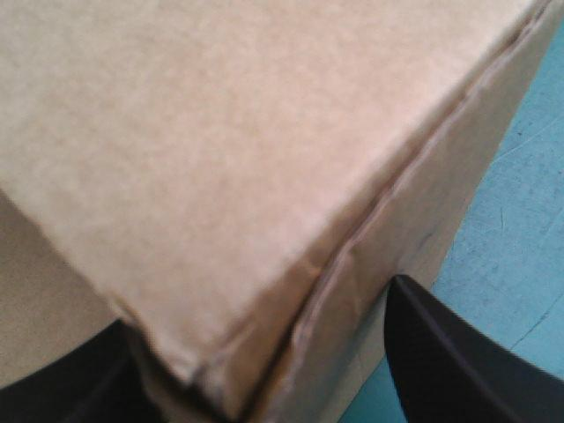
how far between the spot at pixel x=375, y=56 and the box @ x=248, y=176
(A) 23.2 cm (B) 6.9 cm (C) 12.7 cm (D) 3.8 cm
(D) 3.8 cm
distance from the spot at pixel x=144, y=398 to the spot at pixel x=508, y=244?
(A) 43.1 cm (B) 10.5 cm (C) 87.1 cm (D) 21.3 cm
(D) 21.3 cm
What depth does the camera see the box @ x=248, y=176 at?
(A) 7.9 cm (B) 5.2 cm
(A) 7.9 cm
Please estimate how far the spot at pixel x=441, y=50 lies from the spot at pixel x=237, y=313.
(A) 11.4 cm (B) 19.7 cm (C) 6.6 cm
(C) 6.6 cm
